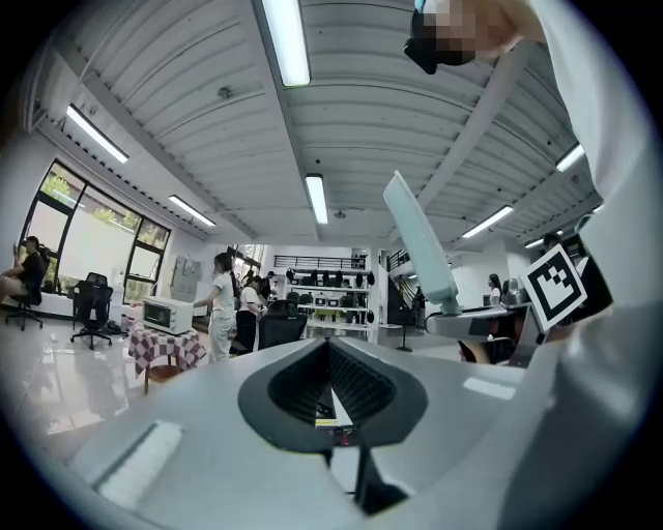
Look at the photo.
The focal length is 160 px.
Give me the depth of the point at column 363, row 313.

11.8ft

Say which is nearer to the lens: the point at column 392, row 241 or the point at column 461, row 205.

the point at column 461, row 205

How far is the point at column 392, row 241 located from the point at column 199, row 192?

14.6ft

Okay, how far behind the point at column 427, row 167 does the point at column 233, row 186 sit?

1.9ft

